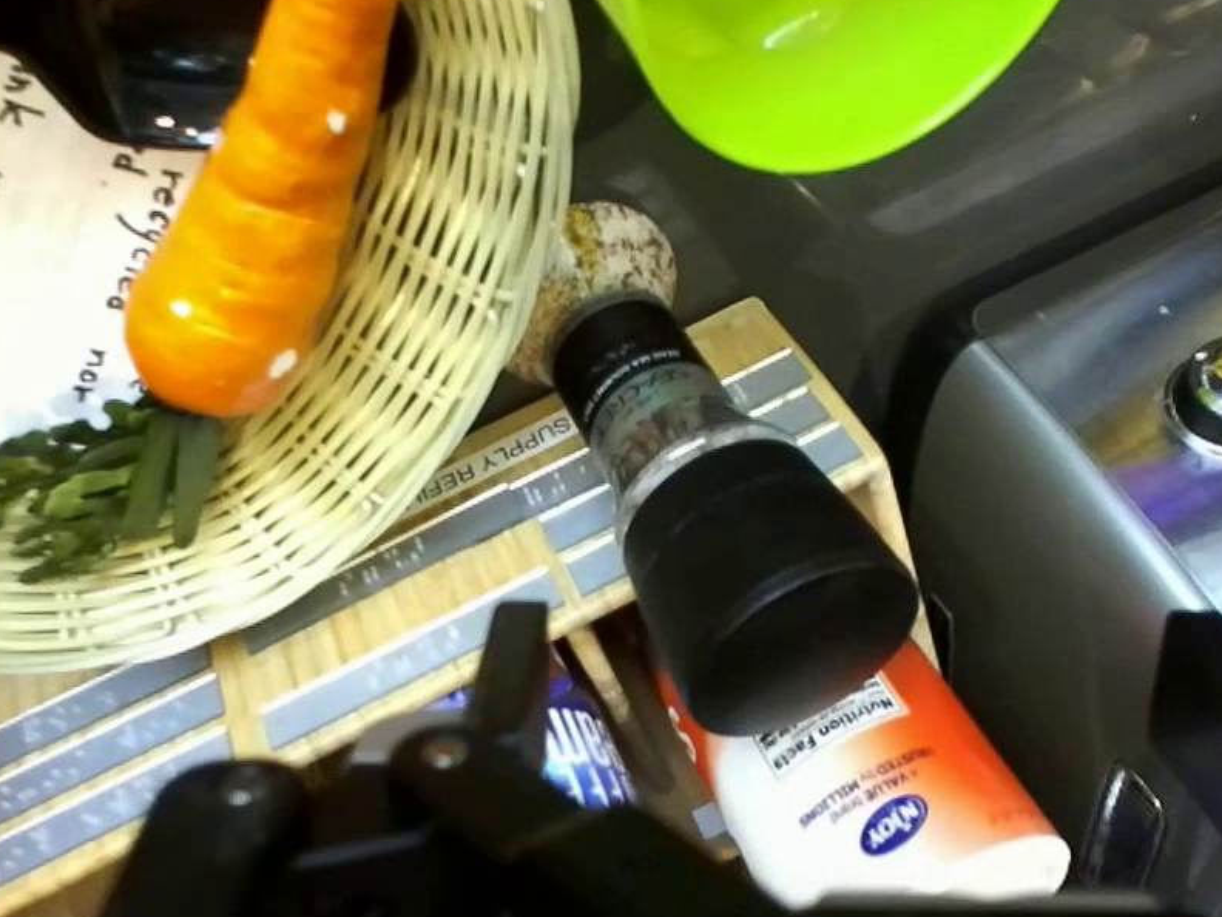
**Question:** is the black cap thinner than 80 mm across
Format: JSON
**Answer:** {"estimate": true}

